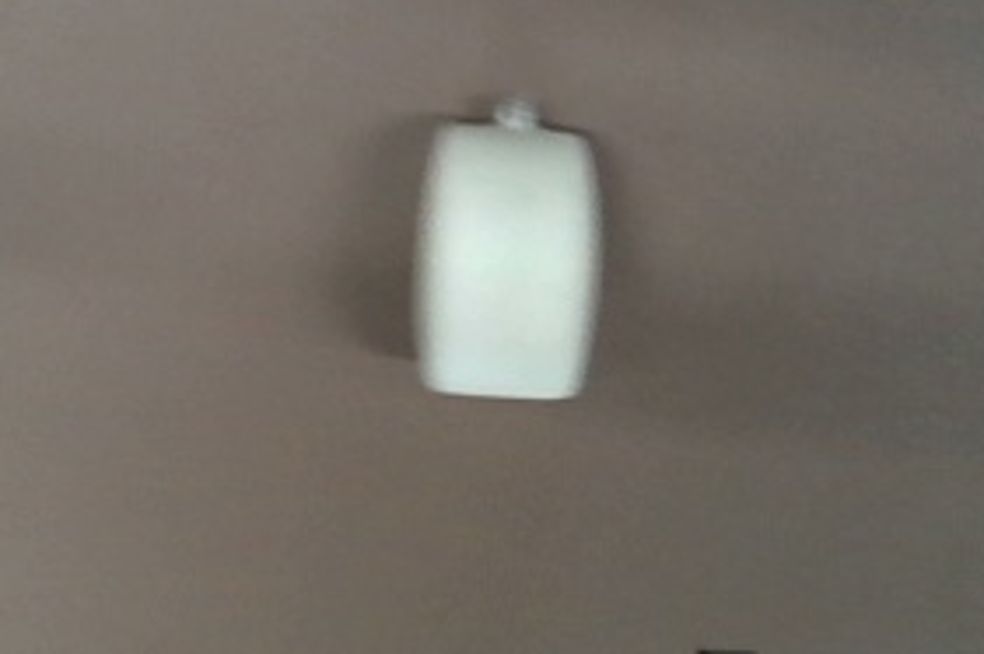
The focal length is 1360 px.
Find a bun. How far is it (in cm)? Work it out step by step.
Pixel: (506, 260)
Edge pixels: (500, 396), (518, 103)
Size in the image = sqrt((518 - 500)^2 + (396 - 103)^2) = 294 px
Actual size: about 6.8 cm
Distance = focal length * actual size / size in the image = 1360 * 6.8 / 294 = 31.5 cm
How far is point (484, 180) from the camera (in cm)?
29.6
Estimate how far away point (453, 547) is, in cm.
35.7
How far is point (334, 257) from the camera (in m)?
0.33
